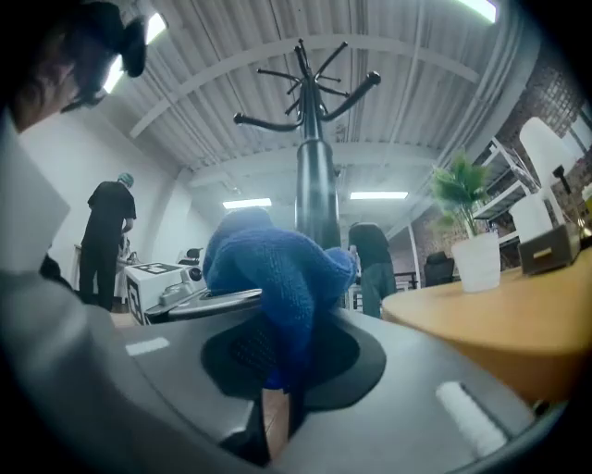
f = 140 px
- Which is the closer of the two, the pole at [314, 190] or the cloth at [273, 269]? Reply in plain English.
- Measured from the camera, the closer of the pole at [314, 190] and the cloth at [273, 269] is the cloth.
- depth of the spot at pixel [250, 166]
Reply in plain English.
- The spot at pixel [250, 166] sits 2.3 m from the camera.
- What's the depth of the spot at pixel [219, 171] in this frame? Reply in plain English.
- Relative to the camera, the spot at pixel [219, 171] sits at a depth of 2.4 m.
